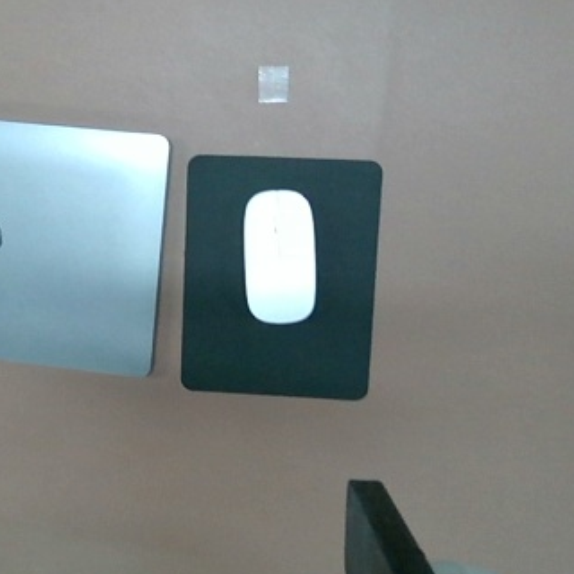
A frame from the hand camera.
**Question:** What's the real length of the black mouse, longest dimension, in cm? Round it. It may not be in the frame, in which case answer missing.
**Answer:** missing

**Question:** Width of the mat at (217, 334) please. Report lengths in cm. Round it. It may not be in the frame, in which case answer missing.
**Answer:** approx. 16cm

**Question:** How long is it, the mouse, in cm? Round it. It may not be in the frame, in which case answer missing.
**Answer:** approx. 11cm

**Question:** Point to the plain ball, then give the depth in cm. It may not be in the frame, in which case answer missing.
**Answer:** missing

